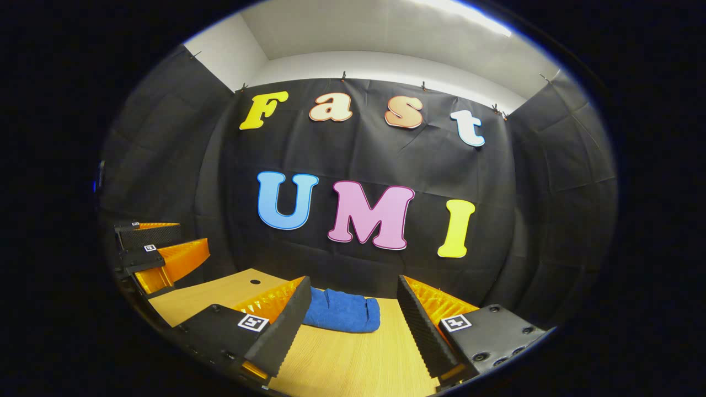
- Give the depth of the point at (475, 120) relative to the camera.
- The point at (475, 120) sits about 79.3 centimetres away.
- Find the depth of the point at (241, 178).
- About 75.7 centimetres from the camera.
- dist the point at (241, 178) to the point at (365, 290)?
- Somewhere around 87.4 centimetres.
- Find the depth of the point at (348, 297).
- 70.4 centimetres.
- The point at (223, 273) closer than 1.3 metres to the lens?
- Yes.
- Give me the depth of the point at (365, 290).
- Around 73.3 centimetres.
